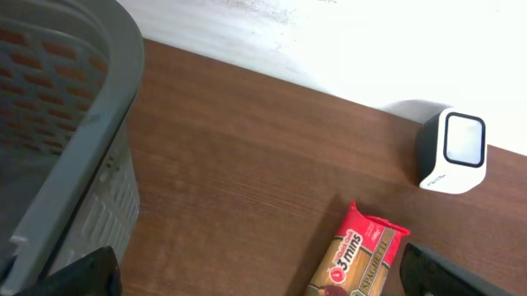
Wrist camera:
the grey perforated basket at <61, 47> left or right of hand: Left.
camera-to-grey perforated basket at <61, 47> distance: 0.219 m.
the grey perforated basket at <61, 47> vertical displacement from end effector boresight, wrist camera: Up: 0.054 m.
